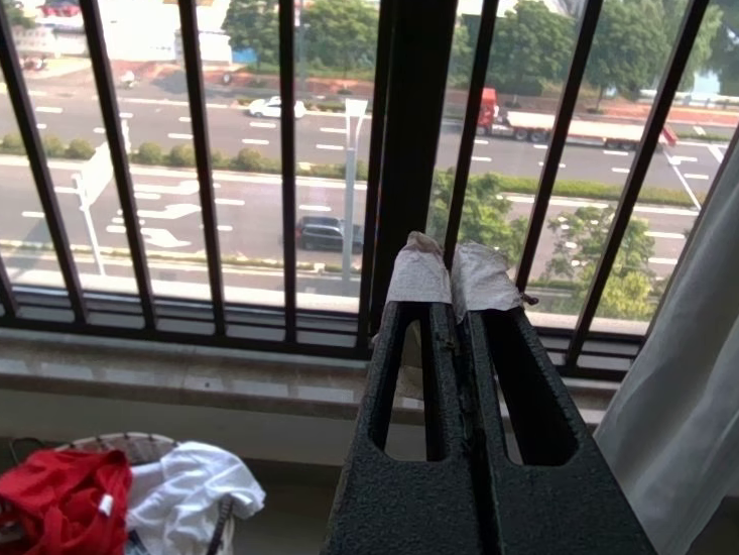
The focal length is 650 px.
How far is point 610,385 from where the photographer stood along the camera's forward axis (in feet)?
3.826

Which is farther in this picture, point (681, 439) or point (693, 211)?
point (693, 211)

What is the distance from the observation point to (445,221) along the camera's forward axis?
104.7 centimetres

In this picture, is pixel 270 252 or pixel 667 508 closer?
pixel 667 508

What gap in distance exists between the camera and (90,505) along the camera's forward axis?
839 millimetres

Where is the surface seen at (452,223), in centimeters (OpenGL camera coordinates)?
(12.7, 8.2, -100.6)

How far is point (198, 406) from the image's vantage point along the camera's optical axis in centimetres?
116.4

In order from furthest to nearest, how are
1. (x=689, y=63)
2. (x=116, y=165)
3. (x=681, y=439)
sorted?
1. (x=116, y=165)
2. (x=689, y=63)
3. (x=681, y=439)

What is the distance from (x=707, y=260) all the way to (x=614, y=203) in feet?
1.445

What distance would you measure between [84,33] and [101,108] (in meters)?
0.103

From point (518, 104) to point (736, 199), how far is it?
412 mm

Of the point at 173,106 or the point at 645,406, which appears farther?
the point at 173,106

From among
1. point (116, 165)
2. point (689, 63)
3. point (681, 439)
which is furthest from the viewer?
point (116, 165)

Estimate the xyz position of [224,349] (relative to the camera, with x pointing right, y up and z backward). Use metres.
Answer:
(-0.261, -0.130, -1.201)

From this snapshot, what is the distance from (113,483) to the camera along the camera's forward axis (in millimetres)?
885

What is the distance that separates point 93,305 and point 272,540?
539 millimetres

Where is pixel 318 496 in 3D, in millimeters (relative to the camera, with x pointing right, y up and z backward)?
(-99, -427, -1282)

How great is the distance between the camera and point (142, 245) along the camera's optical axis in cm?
108.2

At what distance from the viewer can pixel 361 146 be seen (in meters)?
0.978

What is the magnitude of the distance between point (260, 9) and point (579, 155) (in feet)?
1.580

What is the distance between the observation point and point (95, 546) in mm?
802

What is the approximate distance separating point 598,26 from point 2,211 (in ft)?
3.097

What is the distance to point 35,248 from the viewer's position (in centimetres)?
113.8
